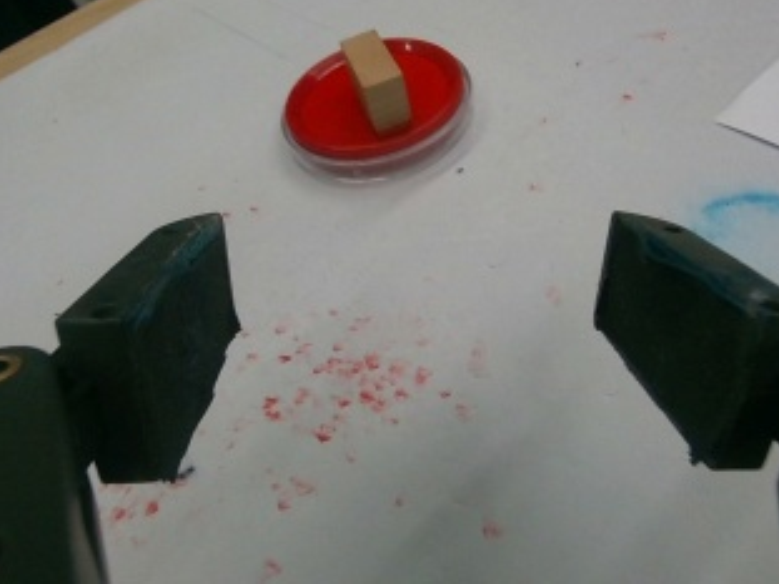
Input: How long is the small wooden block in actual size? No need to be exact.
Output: 0.04m
